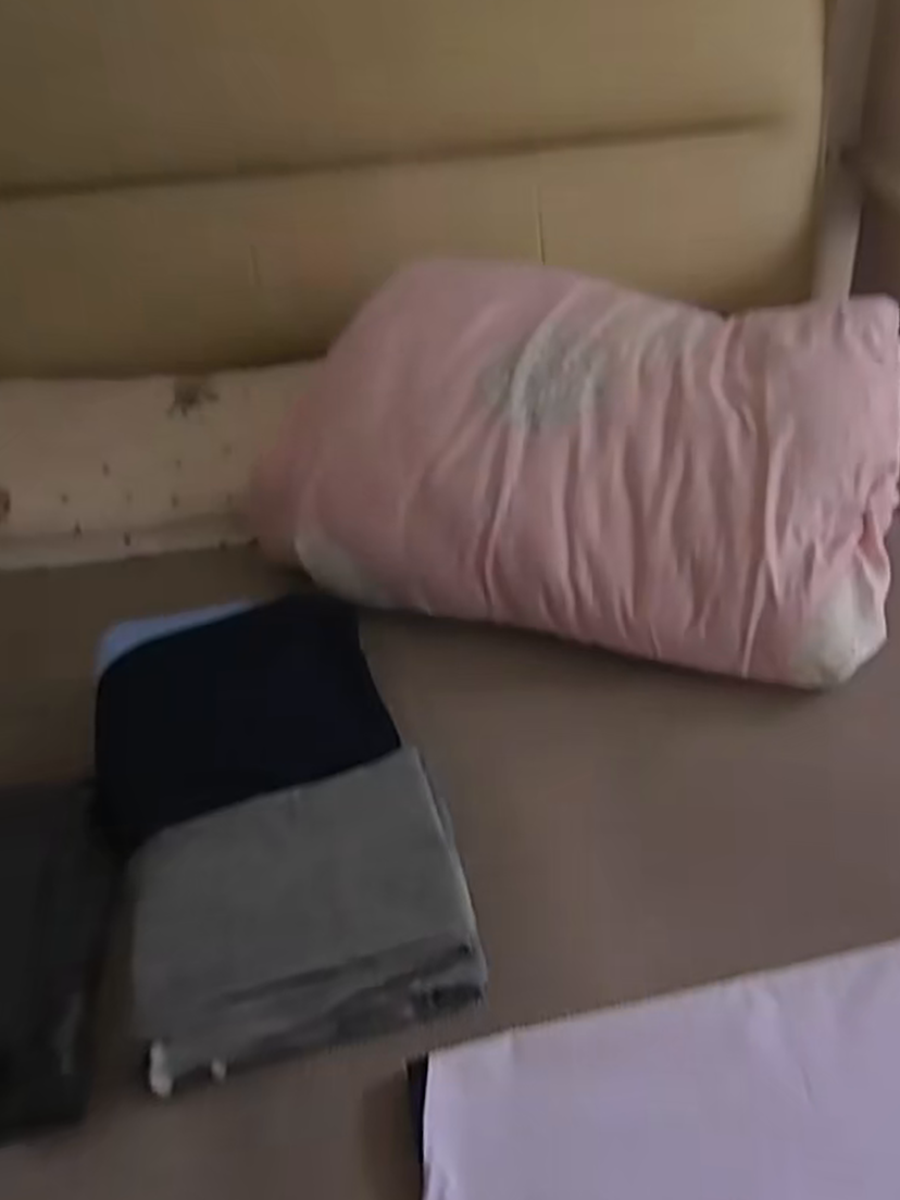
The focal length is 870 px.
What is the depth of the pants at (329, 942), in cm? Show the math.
Opposite edges: (128, 980), (463, 868)
Real size ≈ 28.4 cm
Size in the image = √((463 − 128)² + (980 − 868)²) = 353 px
Depth = focal length × real size / size in the image = 870 × 28.4 / 353 = 70.0 cm
